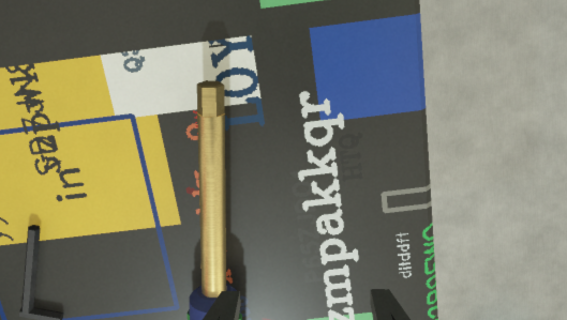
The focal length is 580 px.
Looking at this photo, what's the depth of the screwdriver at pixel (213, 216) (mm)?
around 198mm
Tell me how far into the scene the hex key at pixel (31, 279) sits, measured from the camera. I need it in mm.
around 221mm
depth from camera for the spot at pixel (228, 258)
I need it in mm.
around 220mm
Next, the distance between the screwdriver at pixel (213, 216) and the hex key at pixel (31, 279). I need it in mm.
around 78mm
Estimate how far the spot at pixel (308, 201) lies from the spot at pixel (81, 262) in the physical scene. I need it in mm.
around 88mm
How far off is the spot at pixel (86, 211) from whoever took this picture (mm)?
around 214mm
